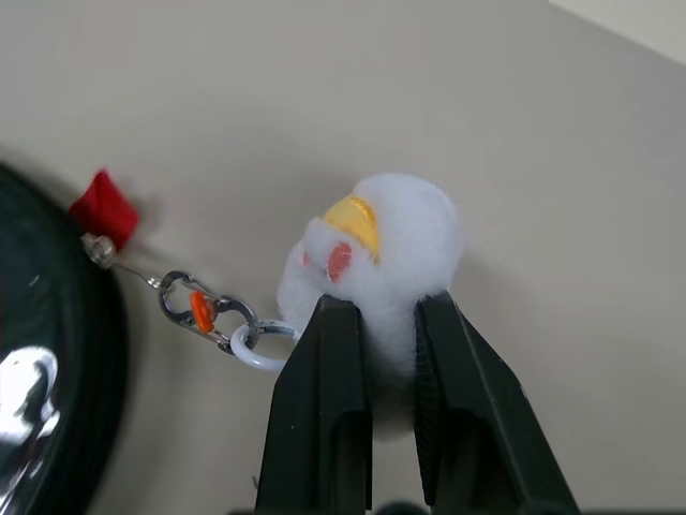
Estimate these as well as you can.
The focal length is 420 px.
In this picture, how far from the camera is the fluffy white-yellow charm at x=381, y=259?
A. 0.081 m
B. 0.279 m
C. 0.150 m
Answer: A. 0.081 m
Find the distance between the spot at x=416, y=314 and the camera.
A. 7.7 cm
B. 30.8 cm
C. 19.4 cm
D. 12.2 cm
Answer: A. 7.7 cm
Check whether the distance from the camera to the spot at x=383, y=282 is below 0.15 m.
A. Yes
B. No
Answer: A. Yes
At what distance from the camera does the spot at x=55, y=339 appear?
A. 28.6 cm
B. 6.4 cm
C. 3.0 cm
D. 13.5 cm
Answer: D. 13.5 cm
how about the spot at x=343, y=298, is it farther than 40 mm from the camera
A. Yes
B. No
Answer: A. Yes
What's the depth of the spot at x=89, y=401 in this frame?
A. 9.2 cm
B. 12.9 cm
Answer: B. 12.9 cm
